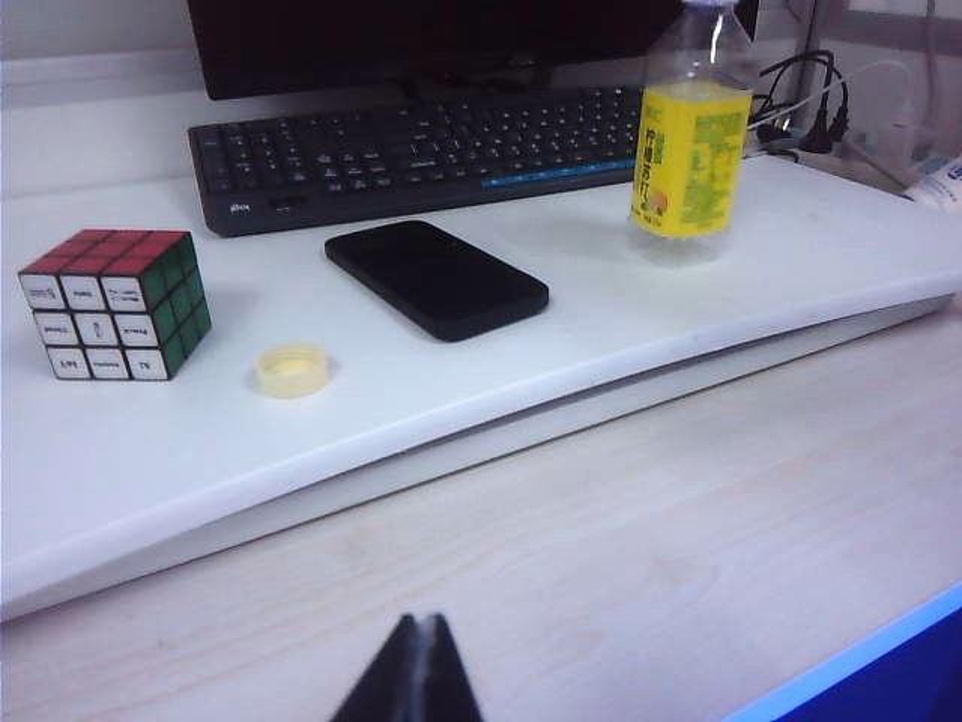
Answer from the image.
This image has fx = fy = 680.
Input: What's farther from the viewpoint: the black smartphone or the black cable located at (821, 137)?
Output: The black cable, I'd say.
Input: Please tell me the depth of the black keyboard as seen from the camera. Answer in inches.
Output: I'd say 21.2 inches.
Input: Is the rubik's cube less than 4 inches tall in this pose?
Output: yes
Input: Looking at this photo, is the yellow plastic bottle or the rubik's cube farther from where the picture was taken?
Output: The yellow plastic bottle is the farther one.
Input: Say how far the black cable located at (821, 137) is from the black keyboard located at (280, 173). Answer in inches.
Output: Just about 23.0 inches.
